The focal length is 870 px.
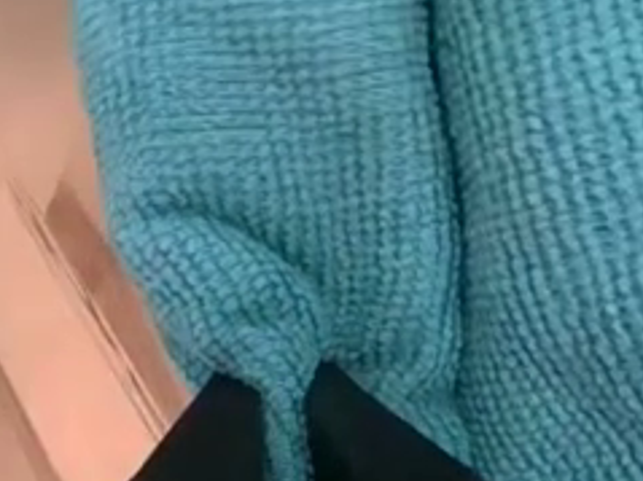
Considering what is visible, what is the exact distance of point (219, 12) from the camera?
108 mm

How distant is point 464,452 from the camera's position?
0.367 ft

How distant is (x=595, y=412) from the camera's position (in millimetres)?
104

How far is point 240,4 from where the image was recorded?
0.351 ft

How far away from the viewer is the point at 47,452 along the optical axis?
19.1 centimetres

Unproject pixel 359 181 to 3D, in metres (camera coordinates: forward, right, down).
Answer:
(0.106, 0.004, -0.007)

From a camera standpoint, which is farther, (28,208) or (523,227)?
(28,208)

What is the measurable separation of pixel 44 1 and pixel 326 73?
0.090 m

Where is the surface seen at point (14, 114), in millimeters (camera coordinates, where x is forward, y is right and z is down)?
(183, -66, -27)

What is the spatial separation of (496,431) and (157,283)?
0.148 ft

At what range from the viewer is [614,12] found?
0.099 metres

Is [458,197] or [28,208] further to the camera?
[28,208]

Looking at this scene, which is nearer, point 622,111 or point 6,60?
point 622,111

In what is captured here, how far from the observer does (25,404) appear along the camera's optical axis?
0.195 meters

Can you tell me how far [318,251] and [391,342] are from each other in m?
0.014

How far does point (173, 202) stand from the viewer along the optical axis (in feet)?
0.355

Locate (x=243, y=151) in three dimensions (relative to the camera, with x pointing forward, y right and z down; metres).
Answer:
(0.107, -0.010, -0.011)

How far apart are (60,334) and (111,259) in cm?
2.7

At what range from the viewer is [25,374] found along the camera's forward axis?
0.193 metres

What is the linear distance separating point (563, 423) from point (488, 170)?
0.031 metres
